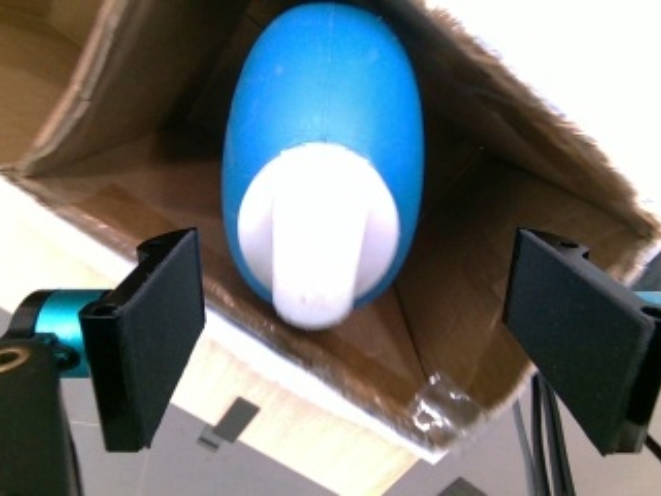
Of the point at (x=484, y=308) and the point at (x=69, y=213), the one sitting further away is the point at (x=484, y=308).
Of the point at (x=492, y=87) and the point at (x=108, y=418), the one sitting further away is the point at (x=492, y=87).
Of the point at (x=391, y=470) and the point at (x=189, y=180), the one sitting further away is the point at (x=391, y=470).
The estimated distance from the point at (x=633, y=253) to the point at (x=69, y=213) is 6 inches.
